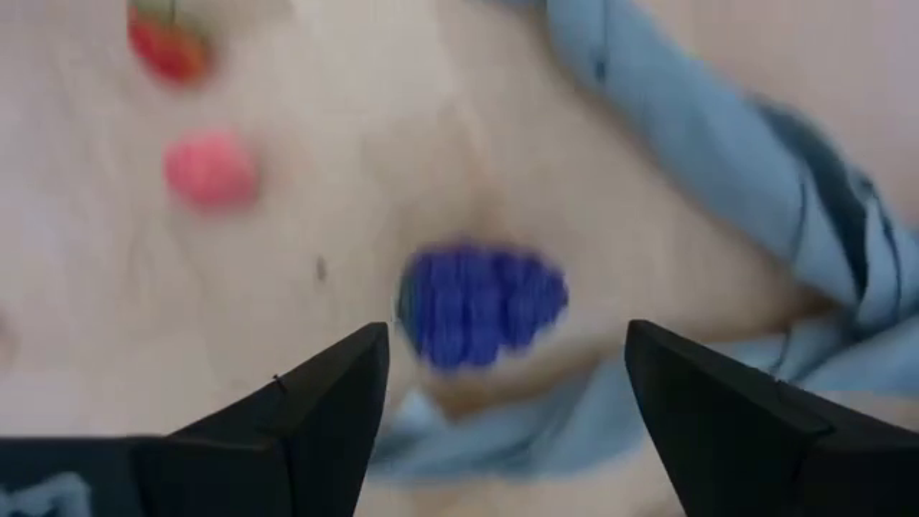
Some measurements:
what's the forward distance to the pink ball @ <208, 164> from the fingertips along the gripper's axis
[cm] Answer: 6.3 centimeters
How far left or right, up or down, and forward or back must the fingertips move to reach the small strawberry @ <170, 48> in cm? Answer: left: 10.9 centimeters, up: 6.8 centimeters, forward: 7.5 centimeters
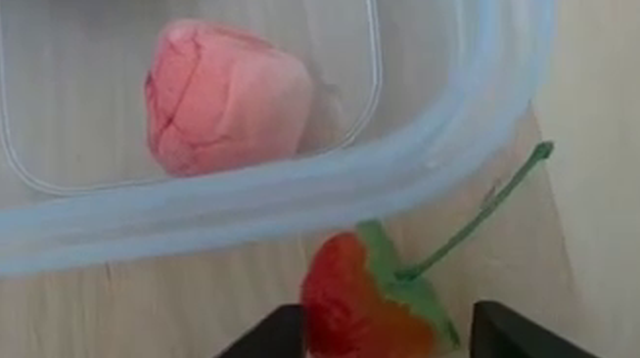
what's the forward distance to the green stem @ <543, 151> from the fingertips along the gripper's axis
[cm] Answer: 1.7 centimeters
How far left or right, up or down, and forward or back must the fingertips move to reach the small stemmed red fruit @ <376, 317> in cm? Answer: left: 0.2 centimeters, up: 0.5 centimeters, back: 0.6 centimeters
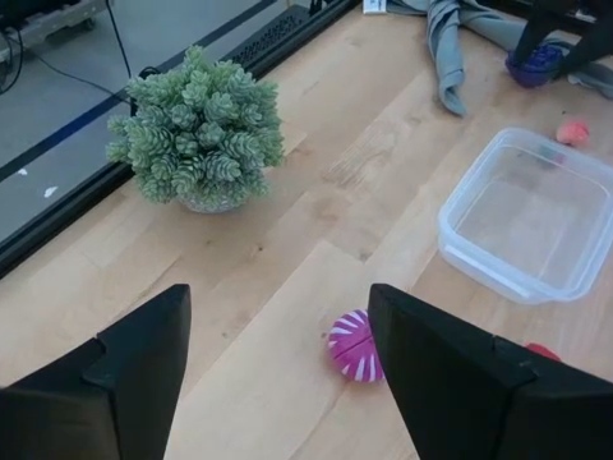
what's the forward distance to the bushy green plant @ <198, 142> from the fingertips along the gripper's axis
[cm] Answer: 23.3 centimeters
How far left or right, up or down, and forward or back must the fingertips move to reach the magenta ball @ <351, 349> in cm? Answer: right: 6.8 centimeters, down: 13.0 centimeters, forward: 16.2 centimeters
